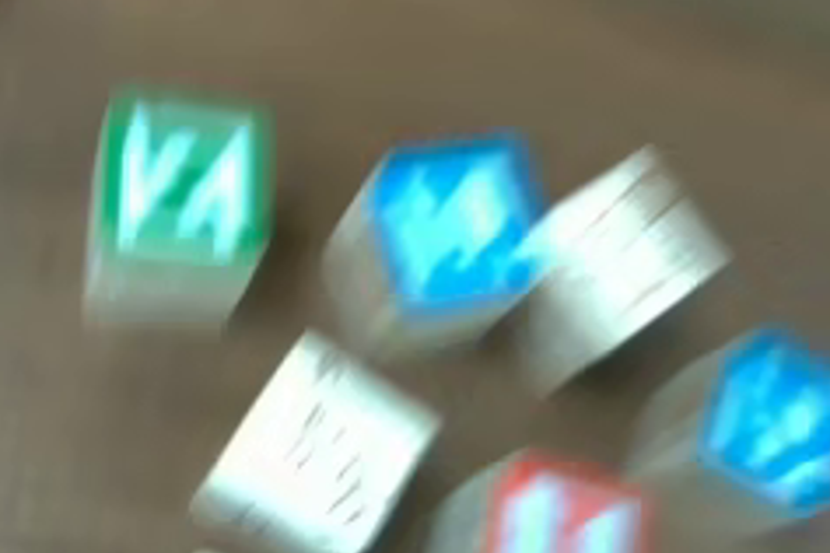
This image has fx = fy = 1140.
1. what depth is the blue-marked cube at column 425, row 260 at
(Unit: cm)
22.2 centimetres.
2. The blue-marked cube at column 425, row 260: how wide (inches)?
1.8 inches.
